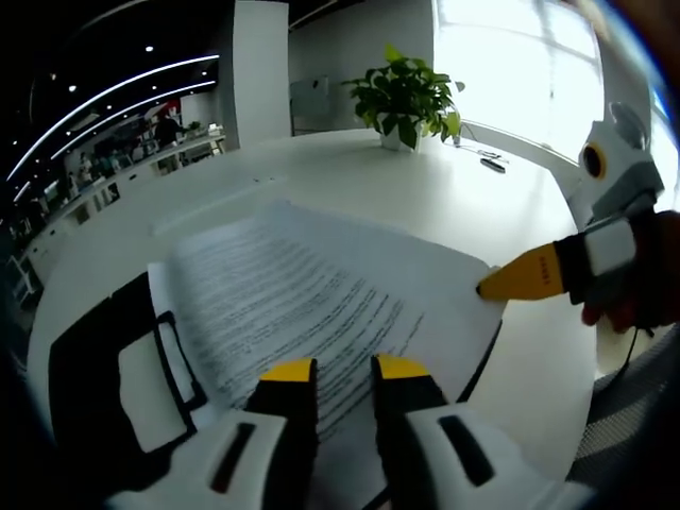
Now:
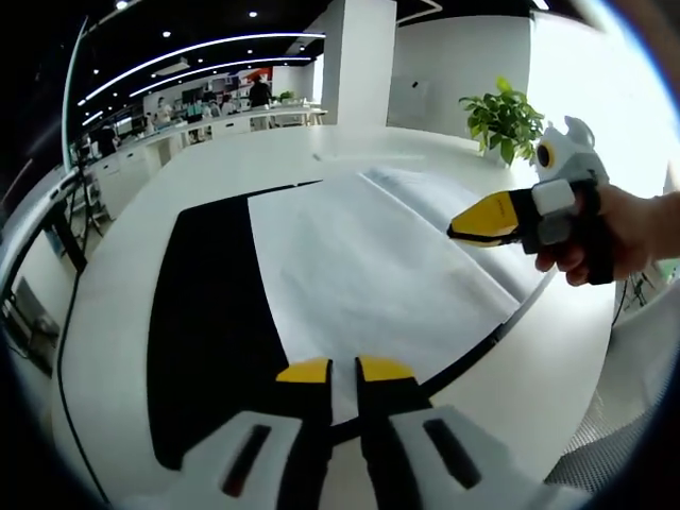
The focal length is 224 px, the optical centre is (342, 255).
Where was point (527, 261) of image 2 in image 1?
hidden
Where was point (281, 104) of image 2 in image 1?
[188, 137]
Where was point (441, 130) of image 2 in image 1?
[349, 124]
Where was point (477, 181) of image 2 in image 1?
[353, 193]
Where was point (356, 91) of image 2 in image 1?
[254, 107]
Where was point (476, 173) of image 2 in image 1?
[358, 178]
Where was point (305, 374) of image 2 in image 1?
on the gripper
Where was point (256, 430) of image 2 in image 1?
on the gripper
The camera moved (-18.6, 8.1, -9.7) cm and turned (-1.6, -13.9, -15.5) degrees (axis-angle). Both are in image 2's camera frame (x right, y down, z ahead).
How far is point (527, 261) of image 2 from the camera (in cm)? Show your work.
Match in image 1: hidden, so can't triangulate
Depth ≈ 19.8 cm
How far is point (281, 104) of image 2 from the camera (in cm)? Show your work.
Match in image 1: (188, 137)
Lens distortion: too large to triangulate
Depth ≈ 370.7 cm
